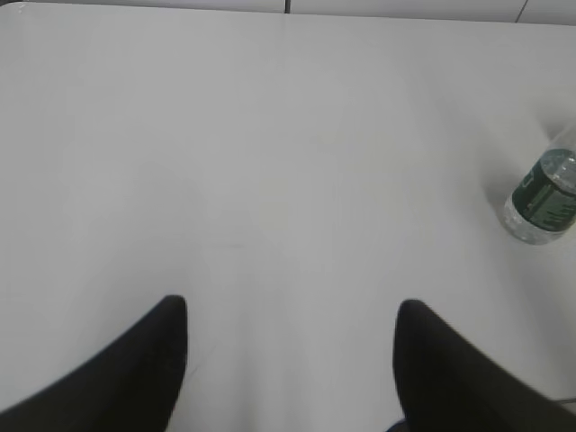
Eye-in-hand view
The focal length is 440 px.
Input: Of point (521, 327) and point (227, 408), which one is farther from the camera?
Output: Point (521, 327) is the more distant one.
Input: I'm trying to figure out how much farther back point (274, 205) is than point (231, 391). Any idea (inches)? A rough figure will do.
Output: Point (274, 205) sits 4 in further back.
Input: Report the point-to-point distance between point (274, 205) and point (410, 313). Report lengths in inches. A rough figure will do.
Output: Around 13 in, point to point.
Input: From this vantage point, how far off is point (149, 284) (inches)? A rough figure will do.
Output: Estimated at 15 in.
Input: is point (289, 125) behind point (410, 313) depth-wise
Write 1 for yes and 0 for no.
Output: 1
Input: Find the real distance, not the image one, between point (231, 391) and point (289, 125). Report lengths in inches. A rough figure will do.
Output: My estimate is 12 in.
